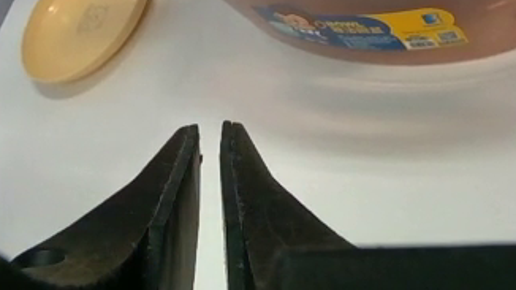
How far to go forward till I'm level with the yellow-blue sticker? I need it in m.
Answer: 0.179 m.
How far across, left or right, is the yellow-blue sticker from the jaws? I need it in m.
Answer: 0.116 m to the right.
